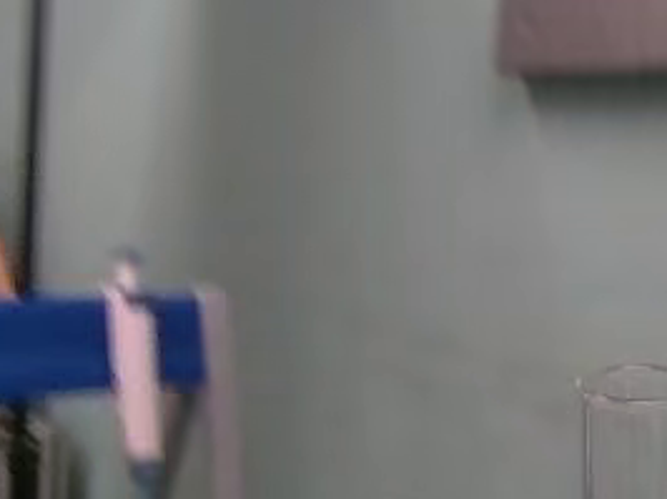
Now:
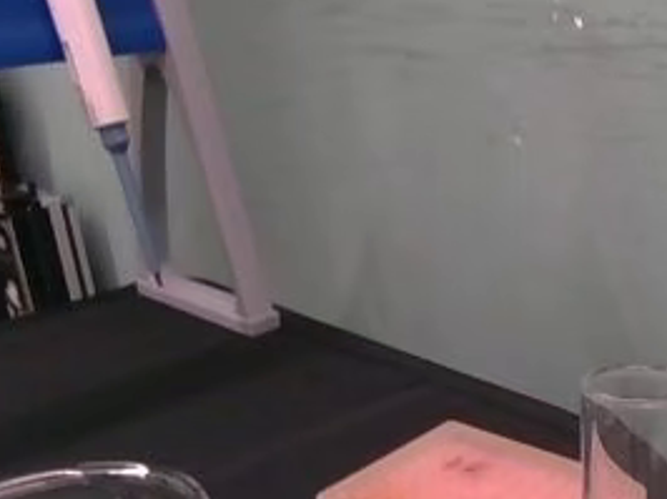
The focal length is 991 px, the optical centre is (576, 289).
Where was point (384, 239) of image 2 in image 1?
out of view
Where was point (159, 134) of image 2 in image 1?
[179, 447]
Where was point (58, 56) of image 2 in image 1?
[108, 384]
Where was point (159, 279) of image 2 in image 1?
out of view
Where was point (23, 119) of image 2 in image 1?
hidden
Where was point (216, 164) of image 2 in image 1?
[228, 494]
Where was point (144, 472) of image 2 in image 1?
out of view
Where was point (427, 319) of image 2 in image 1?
out of view
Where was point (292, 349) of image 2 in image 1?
out of view
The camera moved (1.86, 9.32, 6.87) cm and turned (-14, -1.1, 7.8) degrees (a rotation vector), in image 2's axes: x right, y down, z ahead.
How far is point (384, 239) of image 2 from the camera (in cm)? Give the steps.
In image 1: out of view, so can't triangulate
Depth by eye: about 113.3 cm
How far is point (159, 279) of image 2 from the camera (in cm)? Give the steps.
In image 1: out of view, so can't triangulate
Depth by eye: about 79.4 cm
